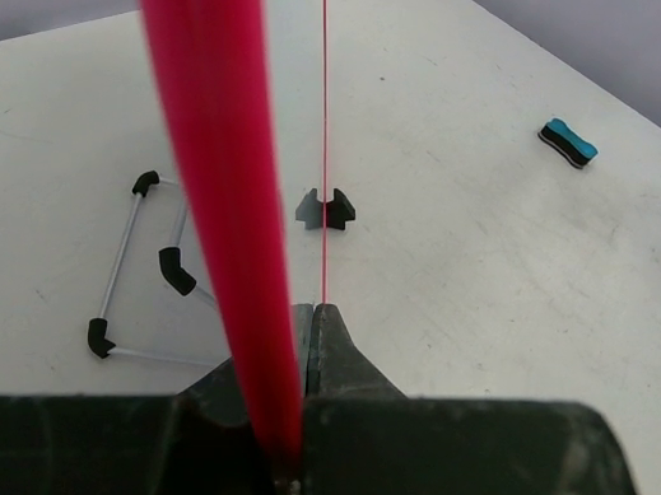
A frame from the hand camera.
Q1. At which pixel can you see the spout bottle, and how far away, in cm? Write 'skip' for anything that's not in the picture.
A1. skip

